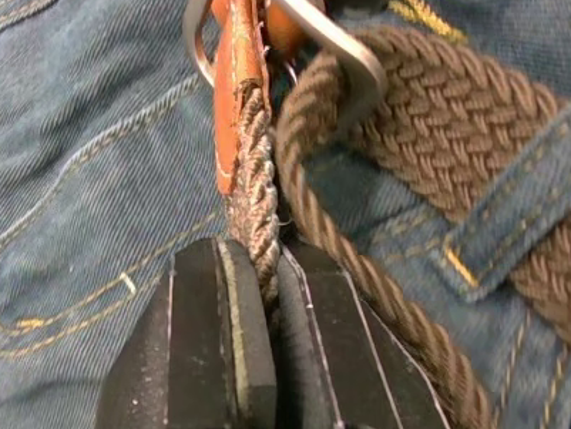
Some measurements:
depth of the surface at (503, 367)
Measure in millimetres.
100 mm
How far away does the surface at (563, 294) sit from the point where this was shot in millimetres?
94 mm
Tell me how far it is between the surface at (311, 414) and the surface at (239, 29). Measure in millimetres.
64 mm
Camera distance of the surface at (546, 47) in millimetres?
105 mm
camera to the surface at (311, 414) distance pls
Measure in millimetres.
62 mm
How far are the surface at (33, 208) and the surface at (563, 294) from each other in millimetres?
124 mm
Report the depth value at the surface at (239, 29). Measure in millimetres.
96 mm
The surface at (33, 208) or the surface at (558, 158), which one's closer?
the surface at (558, 158)
